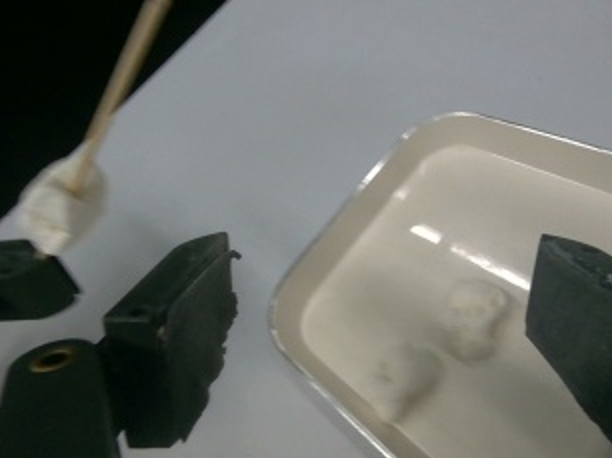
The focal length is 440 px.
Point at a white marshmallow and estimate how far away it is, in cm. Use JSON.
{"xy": [59, 215], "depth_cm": 11.3}
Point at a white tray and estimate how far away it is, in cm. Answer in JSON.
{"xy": [483, 185], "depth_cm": 21.7}
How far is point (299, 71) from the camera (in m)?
0.339
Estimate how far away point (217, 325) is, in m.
0.085
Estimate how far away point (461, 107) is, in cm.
25.3
